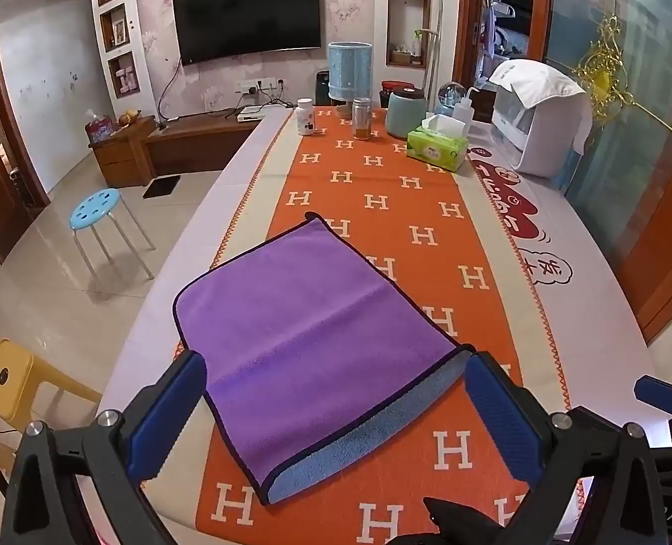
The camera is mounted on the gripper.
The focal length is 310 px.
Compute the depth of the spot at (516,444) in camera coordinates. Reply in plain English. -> About 0.070 m.
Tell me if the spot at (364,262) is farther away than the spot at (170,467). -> yes
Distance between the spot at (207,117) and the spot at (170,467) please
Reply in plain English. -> Looks like 2.468 m.
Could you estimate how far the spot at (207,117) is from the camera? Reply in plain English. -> It's about 2.078 m away.
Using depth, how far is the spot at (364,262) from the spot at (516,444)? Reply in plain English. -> Looks like 0.402 m.
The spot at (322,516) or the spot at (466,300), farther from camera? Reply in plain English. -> the spot at (466,300)
